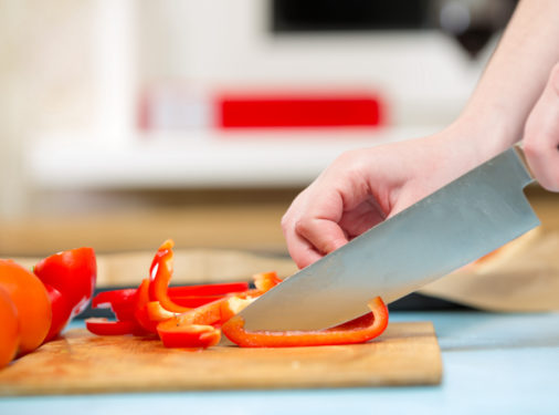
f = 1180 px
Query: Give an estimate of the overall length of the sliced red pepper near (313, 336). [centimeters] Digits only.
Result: 9.1
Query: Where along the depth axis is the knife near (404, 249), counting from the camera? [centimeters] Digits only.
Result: 70.8
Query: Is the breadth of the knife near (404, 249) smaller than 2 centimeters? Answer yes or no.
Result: no
